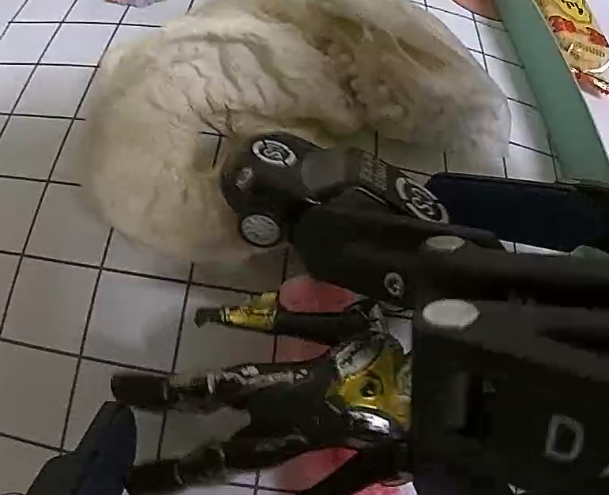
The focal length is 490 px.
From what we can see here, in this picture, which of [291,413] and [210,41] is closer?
[291,413]

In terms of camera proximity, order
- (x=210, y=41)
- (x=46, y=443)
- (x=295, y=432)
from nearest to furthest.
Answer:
(x=295, y=432) → (x=46, y=443) → (x=210, y=41)

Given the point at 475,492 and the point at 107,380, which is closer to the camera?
the point at 475,492

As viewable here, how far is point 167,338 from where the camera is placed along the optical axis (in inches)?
5.51

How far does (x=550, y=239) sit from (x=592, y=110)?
14.7 centimetres

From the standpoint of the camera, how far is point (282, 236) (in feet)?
0.424

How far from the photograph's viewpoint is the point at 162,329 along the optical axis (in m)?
0.141

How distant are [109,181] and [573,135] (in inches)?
7.45

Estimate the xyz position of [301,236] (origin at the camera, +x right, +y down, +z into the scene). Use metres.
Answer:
(-0.001, -0.003, 0.119)

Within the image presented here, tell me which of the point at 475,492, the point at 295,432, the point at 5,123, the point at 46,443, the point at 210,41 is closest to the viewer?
the point at 475,492

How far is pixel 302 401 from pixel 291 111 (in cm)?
9.5

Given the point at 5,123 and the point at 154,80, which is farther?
the point at 5,123

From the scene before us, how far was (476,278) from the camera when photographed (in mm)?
71

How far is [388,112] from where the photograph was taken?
16.4 cm

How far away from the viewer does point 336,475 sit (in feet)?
0.325

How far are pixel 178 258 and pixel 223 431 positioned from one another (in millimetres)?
56

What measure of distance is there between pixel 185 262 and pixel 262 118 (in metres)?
0.053

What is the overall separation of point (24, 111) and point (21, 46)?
0.143 ft

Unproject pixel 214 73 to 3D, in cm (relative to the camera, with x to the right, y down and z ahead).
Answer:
(-2.7, -5.5, 14.4)

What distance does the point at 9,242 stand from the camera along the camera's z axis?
0.469 feet

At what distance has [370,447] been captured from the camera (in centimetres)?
9.8

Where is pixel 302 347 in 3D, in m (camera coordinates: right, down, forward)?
(0.000, 0.030, 0.146)

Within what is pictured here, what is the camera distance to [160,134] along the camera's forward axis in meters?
0.142
